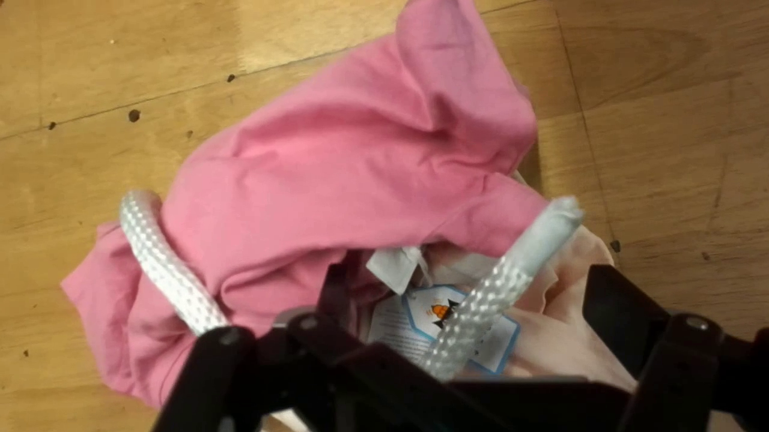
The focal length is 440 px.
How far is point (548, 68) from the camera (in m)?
0.258
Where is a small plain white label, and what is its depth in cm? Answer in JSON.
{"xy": [392, 272], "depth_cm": 16.1}
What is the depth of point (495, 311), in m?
0.146
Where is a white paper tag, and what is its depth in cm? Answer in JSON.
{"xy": [432, 306], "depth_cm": 19.0}
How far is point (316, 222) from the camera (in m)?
0.157
